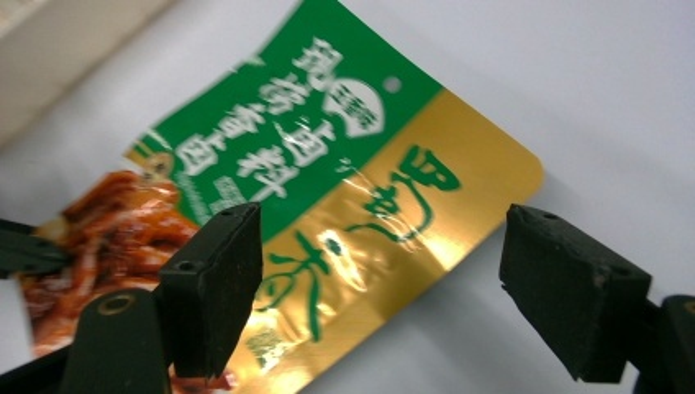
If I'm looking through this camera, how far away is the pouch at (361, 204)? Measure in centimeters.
Approximately 16.1 centimetres
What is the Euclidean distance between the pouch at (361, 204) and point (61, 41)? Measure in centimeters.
Approximately 22.0 centimetres
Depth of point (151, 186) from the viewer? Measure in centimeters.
Approximately 18.3 centimetres
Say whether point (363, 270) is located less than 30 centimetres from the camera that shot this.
Yes
